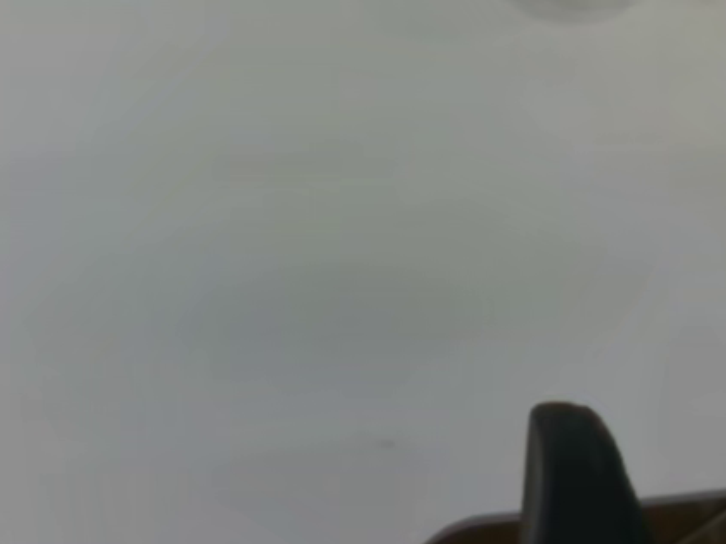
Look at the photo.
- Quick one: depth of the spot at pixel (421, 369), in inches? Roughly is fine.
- 20 inches
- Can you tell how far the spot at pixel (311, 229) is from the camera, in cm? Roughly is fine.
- 53 centimetres
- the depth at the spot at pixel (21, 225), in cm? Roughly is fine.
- 53 centimetres
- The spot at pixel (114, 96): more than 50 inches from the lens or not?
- No
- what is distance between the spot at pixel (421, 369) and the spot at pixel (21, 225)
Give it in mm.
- 215 millimetres
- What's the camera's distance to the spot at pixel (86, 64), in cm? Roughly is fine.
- 57 centimetres
